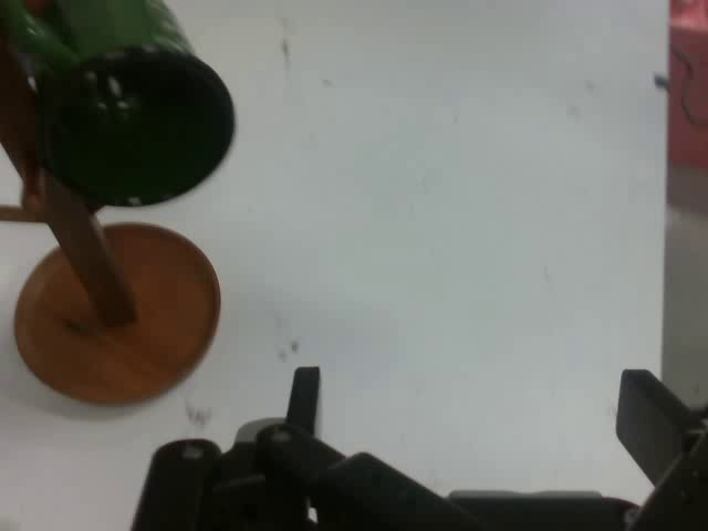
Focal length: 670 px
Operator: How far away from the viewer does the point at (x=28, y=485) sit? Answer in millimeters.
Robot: 457
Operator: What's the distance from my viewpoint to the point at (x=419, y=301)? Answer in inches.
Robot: 21.5
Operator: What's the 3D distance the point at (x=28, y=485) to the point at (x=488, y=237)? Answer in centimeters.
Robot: 40.0
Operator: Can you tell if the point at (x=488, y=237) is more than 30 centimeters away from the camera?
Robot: yes
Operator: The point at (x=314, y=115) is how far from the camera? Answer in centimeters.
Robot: 64.6
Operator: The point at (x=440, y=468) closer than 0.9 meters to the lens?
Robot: yes
